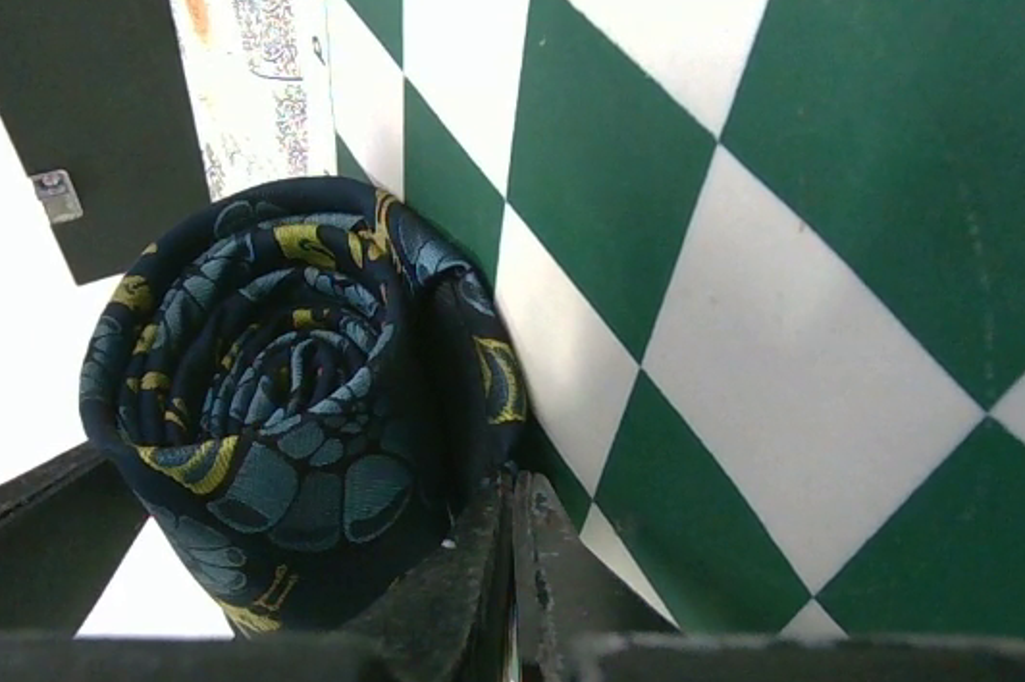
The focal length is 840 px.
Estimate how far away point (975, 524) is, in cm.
7.3
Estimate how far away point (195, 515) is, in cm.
13.9
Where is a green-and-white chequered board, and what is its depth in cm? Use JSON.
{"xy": [871, 172], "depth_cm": 7.0}
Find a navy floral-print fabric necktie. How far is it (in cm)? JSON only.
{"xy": [361, 374], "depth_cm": 14.3}
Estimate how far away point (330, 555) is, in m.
0.150
